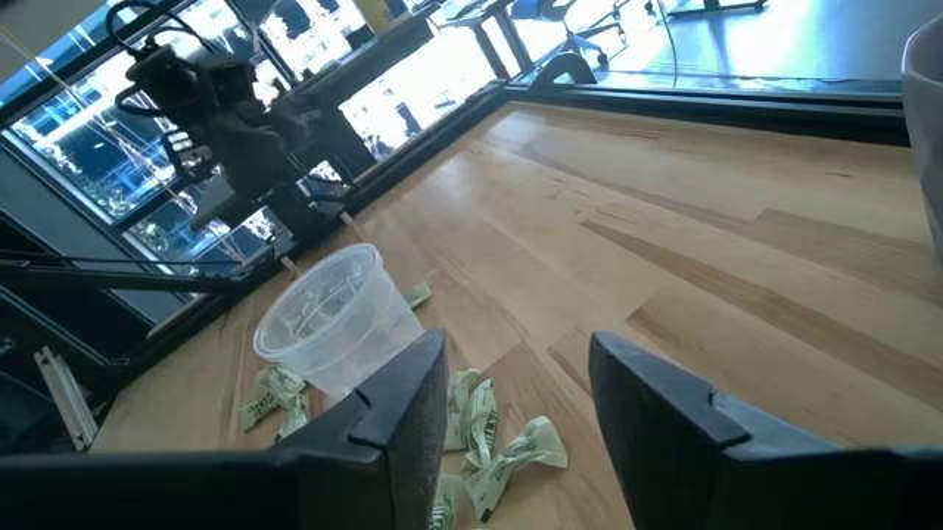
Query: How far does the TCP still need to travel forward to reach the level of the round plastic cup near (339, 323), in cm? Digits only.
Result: 15.8
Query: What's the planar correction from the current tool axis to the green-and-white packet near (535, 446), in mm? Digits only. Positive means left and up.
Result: -20, -114
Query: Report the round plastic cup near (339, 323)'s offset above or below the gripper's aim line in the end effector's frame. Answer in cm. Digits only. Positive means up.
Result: -7.6
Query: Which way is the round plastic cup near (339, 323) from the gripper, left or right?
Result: left
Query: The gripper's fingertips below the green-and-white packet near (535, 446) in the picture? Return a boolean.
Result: false
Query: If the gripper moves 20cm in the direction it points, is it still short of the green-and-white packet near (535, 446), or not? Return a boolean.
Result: false
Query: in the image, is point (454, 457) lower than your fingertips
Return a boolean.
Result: true
